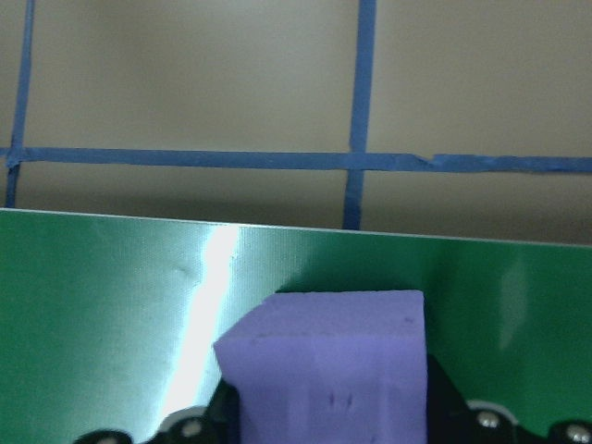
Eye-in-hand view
proximity winner the point at (x=213, y=289) vs the point at (x=151, y=45) = point at (x=213, y=289)
the point at (x=573, y=113) camera distance (inches) = 8
depth of the point at (x=550, y=375) (inches) = 6
depth to the point at (x=465, y=107) (inches) = 9
the point at (x=9, y=103) range from camera (inches) = 12
the point at (x=114, y=48) depth (inches) = 11
real distance the point at (x=9, y=103) to the point at (x=151, y=45) (inches) = 4
